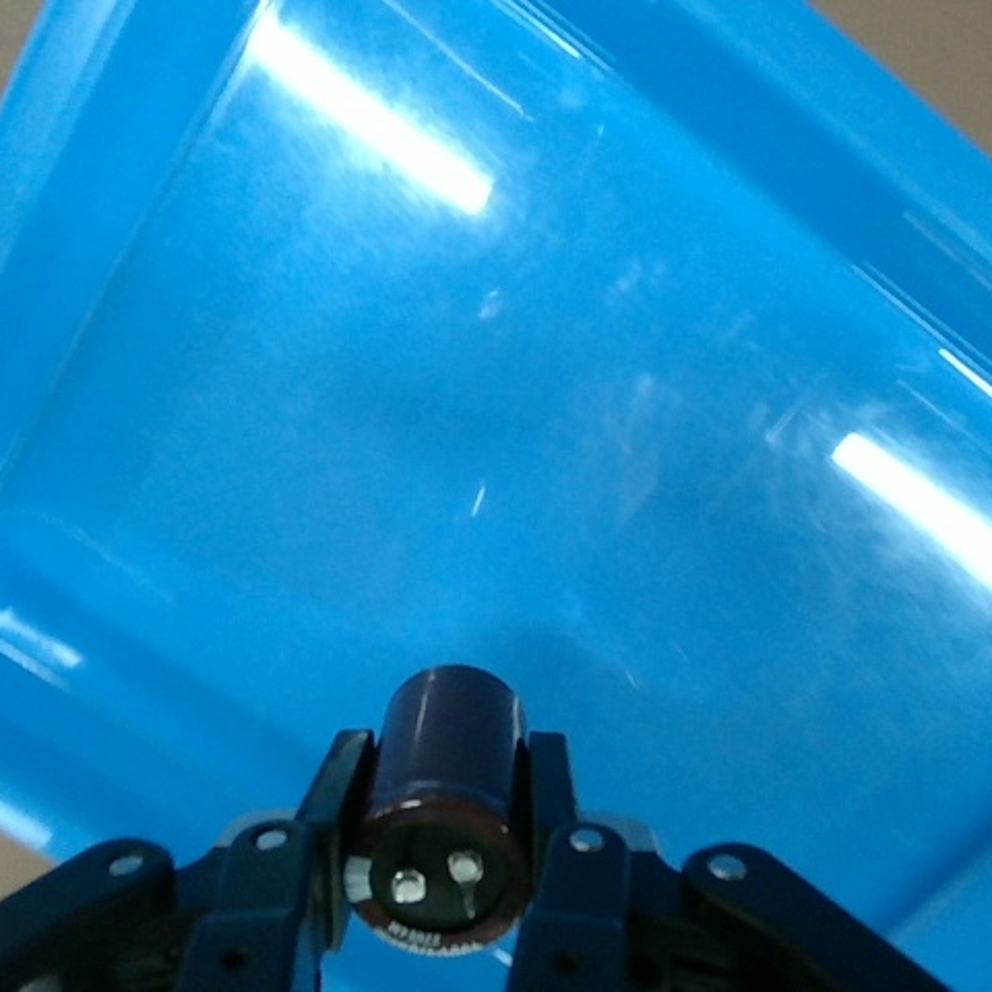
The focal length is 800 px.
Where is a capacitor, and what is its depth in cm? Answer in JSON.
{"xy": [441, 796], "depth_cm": 12.3}
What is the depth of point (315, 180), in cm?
18.8
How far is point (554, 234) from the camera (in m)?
0.189
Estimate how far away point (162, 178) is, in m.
0.189
